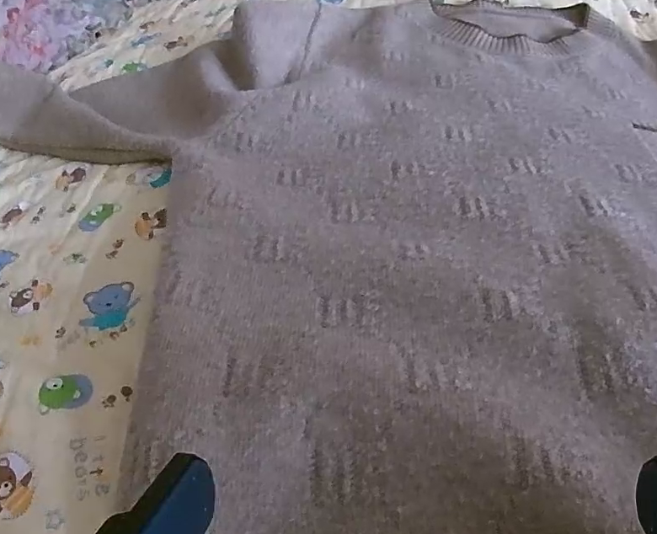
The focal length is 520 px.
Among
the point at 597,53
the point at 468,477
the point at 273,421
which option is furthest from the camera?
the point at 597,53

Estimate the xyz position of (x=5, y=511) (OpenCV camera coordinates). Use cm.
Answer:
(-12.9, 8.7, 15.5)

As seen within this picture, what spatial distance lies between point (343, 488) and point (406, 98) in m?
0.248

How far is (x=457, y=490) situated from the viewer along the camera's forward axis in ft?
0.408

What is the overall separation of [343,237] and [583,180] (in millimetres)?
119

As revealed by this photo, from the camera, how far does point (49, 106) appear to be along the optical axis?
0.395 metres

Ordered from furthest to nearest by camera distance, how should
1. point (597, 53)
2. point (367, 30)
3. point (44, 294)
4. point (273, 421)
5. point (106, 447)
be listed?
point (367, 30) > point (597, 53) > point (44, 294) > point (106, 447) > point (273, 421)

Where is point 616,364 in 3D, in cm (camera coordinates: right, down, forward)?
(9.1, 3.0, 14.5)

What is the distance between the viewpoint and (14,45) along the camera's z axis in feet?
1.536

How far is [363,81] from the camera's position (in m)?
0.336

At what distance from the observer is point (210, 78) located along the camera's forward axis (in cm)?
37.0

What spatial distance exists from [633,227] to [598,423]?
0.105 m

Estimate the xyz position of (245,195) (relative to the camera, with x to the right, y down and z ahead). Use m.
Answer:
(-0.041, -0.035, 0.250)

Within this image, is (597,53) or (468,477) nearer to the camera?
(468,477)

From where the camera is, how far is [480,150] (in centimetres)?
25.5

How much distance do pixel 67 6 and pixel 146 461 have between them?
61.9cm

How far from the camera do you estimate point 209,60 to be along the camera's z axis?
0.387 meters

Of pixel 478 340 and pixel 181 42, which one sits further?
pixel 181 42

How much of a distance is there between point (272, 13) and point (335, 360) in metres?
0.313

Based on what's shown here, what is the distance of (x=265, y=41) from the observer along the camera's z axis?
0.365 m

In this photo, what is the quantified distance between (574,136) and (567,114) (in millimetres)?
29

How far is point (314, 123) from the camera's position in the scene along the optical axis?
301 millimetres

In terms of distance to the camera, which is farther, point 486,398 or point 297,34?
point 297,34
